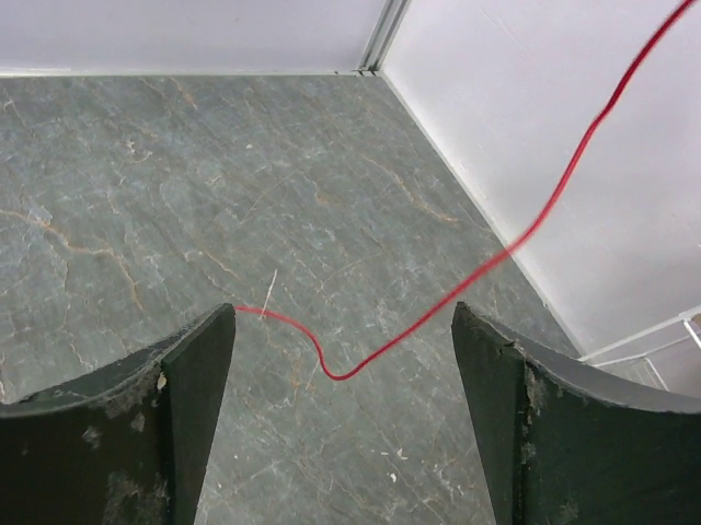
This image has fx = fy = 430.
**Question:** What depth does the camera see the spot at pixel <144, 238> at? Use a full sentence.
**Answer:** The spot at pixel <144, 238> has a depth from the camera of 46.7 centimetres.

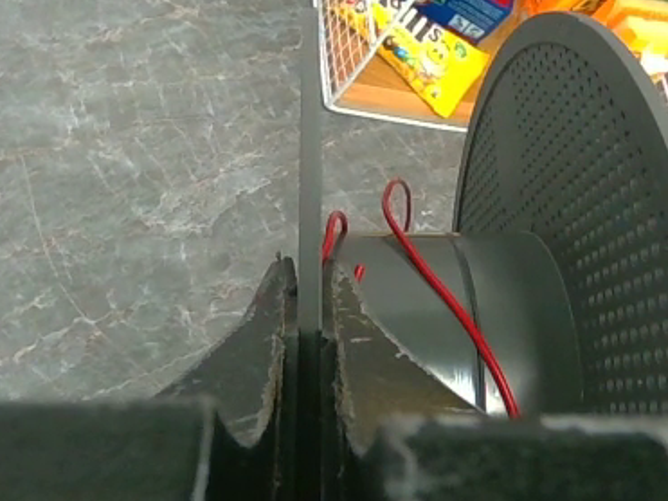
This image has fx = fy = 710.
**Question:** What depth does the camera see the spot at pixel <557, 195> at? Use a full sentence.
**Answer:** The spot at pixel <557, 195> has a depth from the camera of 17.3 centimetres.

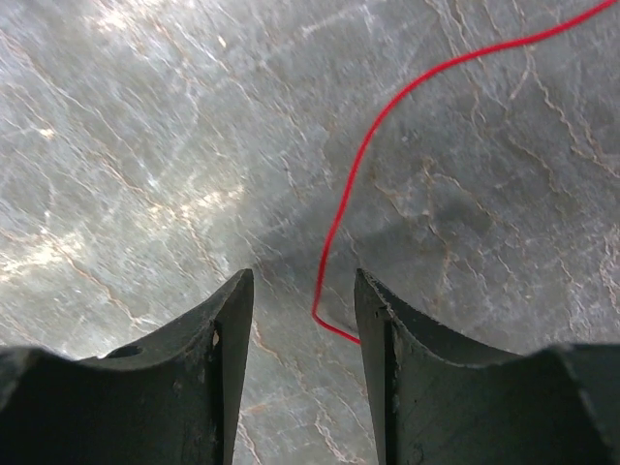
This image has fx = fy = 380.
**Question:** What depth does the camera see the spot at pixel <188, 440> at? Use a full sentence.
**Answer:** The spot at pixel <188, 440> has a depth from the camera of 7.1 centimetres.

